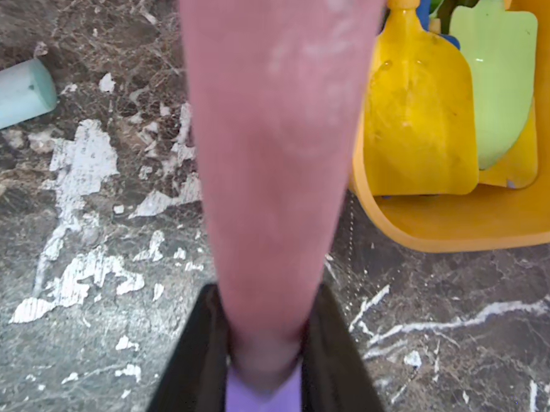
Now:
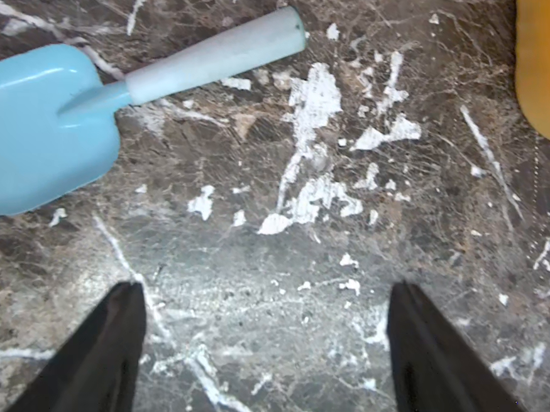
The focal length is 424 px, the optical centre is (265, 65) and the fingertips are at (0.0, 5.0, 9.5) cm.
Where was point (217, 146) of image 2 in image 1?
out of view
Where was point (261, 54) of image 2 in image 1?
out of view
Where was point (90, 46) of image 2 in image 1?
out of view
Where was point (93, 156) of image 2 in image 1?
out of view
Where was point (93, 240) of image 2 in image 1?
out of view
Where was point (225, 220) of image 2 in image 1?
out of view
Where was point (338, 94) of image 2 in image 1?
[114, 155]
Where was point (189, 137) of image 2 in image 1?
out of view
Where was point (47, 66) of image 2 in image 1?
out of view
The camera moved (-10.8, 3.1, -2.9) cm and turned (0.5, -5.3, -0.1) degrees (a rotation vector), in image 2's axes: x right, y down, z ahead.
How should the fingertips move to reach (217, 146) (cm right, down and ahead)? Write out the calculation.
Match in image 1: out of view, so can't triangulate
Depth by eye ≈ 25.3 cm
Right of the camera ≈ -2.8 cm
Down from the camera ≈ 4.5 cm
From the fingertips = (right, down, depth) − fingertips = (-2.8, 4.5, 25.3) − (0.0, 5.0, 9.5) = (-2.8, -0.5, 15.8) cm
Between the fingers? no
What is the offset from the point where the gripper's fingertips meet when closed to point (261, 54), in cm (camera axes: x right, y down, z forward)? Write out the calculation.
Match in image 1: out of view, so can't triangulate
Depth by eye ≈ 23.2 cm
Right of the camera = (x − centre x) × depth ÷ focal length = (261 − 265) × 23.2 ÷ 424 = -0.2 cm
Down from the camera = (y − centre y) × depth ÷ focal length = (54 − 65) × 23.2 ÷ 424 = -0.6 cm
From the fingertips = (right, down, depth) − fingertips = (-0.2, -0.6, 23.2) − (0.0, 5.0, 9.5) = (-0.2, -5.6, 13.7) cm
Between the fingers? no
